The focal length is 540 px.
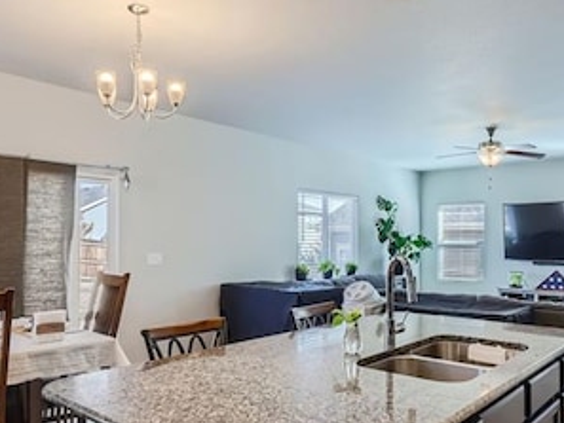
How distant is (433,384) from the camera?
1.59 metres

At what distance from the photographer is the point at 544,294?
803 centimetres

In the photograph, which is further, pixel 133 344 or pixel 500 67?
pixel 133 344

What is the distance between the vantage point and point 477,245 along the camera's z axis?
30.2ft

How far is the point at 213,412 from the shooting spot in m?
1.34

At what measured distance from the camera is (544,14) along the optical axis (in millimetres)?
3157

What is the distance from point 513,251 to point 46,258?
6998mm

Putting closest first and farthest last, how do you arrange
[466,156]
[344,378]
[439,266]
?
1. [344,378]
2. [466,156]
3. [439,266]

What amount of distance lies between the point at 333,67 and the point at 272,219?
2853mm

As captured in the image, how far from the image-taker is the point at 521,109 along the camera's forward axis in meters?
5.24

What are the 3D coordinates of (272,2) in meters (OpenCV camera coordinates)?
(-0.05, -1.14, 3.06)

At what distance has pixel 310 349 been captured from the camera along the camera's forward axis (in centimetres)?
210

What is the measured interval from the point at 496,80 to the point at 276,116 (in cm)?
223

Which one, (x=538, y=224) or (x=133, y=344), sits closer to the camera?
(x=133, y=344)

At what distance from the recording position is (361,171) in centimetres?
827

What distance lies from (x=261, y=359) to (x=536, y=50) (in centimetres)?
303

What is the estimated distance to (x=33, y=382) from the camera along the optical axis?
295 centimetres

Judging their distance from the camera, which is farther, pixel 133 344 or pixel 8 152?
pixel 133 344

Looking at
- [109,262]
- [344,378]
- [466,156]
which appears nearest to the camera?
[344,378]

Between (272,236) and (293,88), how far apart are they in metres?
2.40

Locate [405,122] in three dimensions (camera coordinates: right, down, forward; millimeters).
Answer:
(1352, -956, 5930)

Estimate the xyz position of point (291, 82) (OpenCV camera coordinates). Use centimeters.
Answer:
(8, -105, 453)

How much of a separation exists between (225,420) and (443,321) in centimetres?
182
